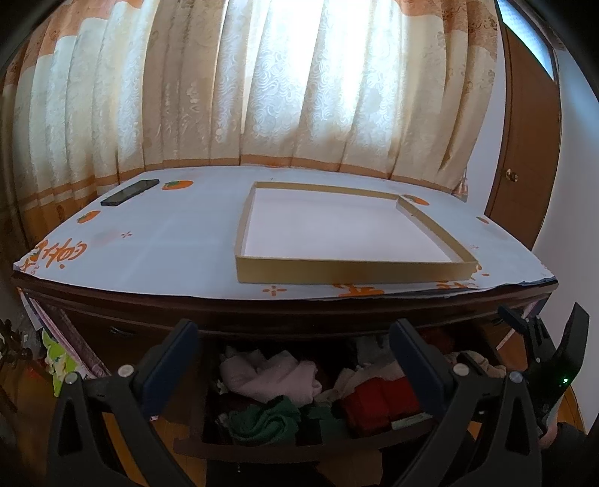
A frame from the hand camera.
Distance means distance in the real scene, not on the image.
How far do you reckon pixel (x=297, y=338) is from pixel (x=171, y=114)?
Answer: 27.6 in
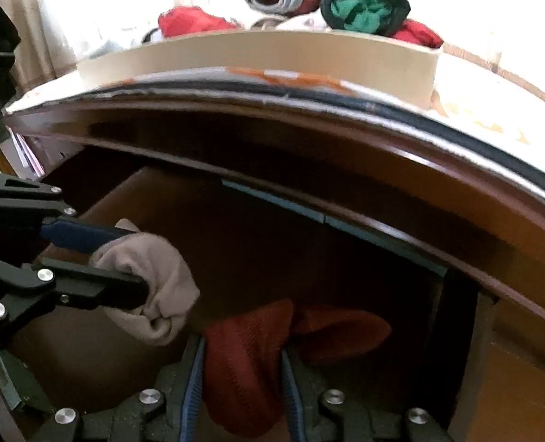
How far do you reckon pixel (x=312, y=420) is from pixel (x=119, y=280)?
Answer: 4.3 in
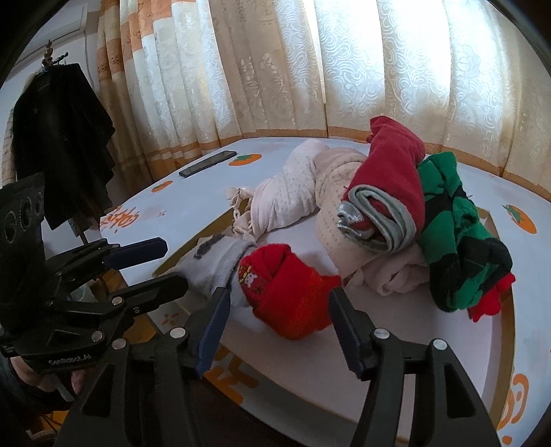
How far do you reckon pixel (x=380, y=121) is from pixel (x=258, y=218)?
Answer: 7.3 in
